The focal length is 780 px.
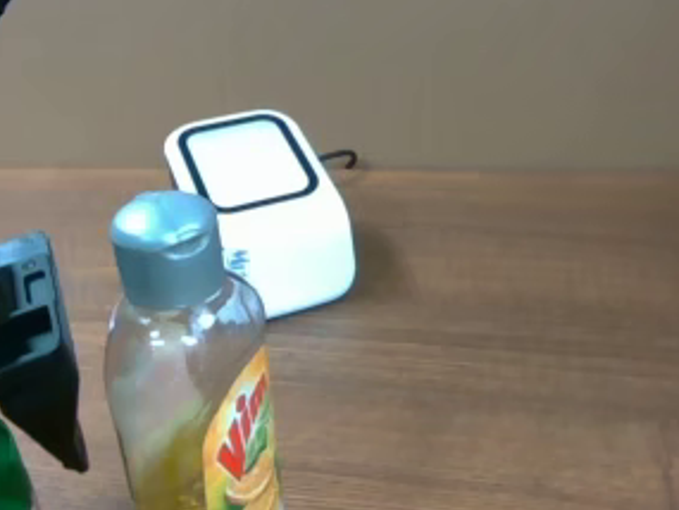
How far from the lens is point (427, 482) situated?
34.7cm

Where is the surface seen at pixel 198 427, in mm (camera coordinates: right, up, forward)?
(-42, -51, 234)

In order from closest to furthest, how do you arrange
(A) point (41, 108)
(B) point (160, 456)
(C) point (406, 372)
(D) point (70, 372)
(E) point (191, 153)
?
(D) point (70, 372) → (B) point (160, 456) → (C) point (406, 372) → (E) point (191, 153) → (A) point (41, 108)

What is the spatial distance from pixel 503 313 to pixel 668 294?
9.8cm

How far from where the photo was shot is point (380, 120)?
61.4 cm

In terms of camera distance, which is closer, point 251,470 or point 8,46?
point 251,470

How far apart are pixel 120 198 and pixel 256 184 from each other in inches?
7.92

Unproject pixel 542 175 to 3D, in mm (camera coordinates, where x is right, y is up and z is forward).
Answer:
(158, 63, 608)

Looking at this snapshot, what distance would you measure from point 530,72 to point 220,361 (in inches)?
16.58

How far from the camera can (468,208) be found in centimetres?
56.7

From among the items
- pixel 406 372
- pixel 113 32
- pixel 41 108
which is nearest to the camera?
pixel 406 372

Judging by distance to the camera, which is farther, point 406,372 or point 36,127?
point 36,127

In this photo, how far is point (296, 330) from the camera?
45.1 centimetres

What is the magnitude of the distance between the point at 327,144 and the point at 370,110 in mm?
47

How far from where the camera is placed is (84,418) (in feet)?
1.30

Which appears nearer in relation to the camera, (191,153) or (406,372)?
(406,372)

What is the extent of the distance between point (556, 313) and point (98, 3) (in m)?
0.42

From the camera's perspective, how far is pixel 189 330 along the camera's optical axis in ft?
0.75

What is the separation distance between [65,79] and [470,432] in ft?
1.51

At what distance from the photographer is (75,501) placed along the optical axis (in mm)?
347

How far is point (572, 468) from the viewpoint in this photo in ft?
1.15

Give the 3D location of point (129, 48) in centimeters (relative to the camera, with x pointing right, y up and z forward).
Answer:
(-17.1, 16.8, 61.5)

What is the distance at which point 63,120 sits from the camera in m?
0.66
